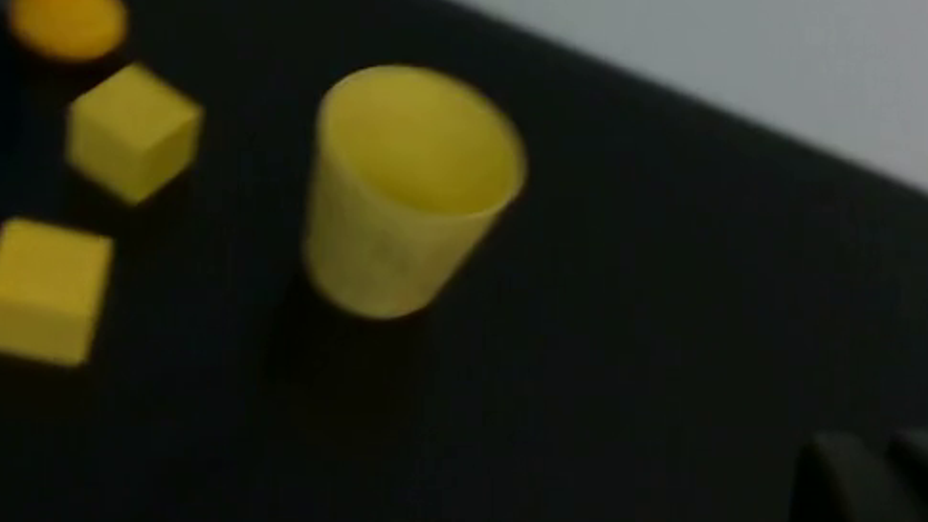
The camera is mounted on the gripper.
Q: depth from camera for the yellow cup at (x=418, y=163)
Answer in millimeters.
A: 475 millimeters.
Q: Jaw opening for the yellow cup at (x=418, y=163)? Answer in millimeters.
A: 75 millimeters.
